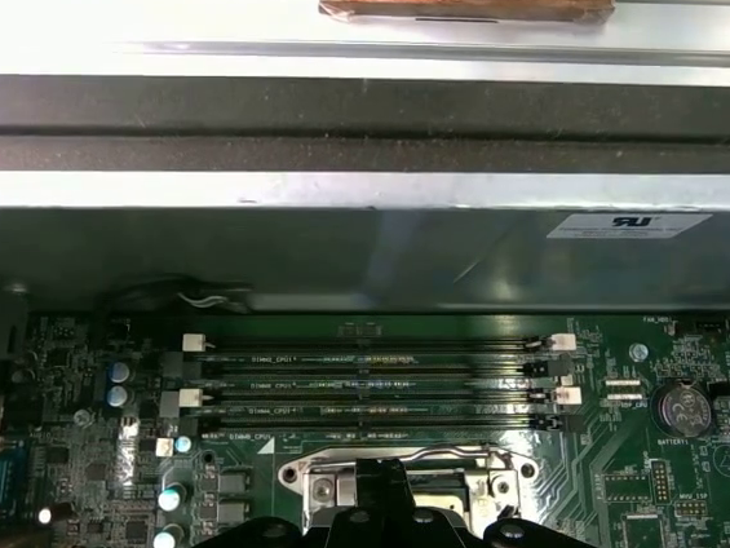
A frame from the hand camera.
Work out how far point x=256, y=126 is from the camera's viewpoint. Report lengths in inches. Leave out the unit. 3
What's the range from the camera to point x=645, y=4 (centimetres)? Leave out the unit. 28
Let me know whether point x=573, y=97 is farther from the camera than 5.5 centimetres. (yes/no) yes
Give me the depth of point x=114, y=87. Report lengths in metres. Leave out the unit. 0.07
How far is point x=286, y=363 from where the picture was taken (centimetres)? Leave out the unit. 21
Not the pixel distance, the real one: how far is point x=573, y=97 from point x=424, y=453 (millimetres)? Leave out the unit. 161
